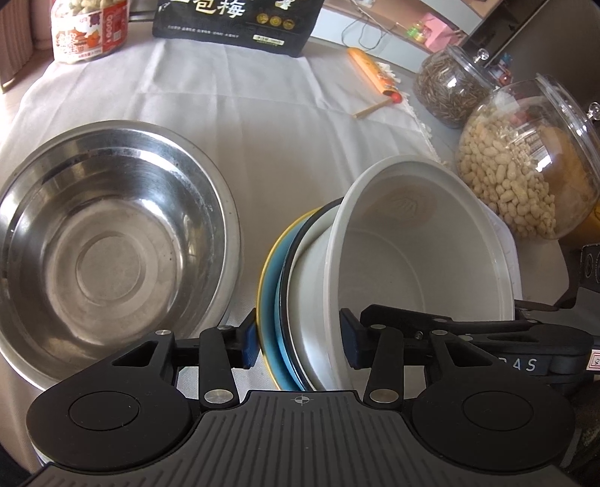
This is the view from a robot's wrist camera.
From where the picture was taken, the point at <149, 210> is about 188 millimeters away.
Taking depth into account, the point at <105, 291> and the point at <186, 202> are 85 millimeters apart.
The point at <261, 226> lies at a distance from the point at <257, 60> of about 279 millimeters.
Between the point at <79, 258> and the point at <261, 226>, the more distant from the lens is the point at <261, 226>.
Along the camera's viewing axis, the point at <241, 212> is 232 millimeters out.
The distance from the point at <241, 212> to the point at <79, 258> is 138 millimeters.
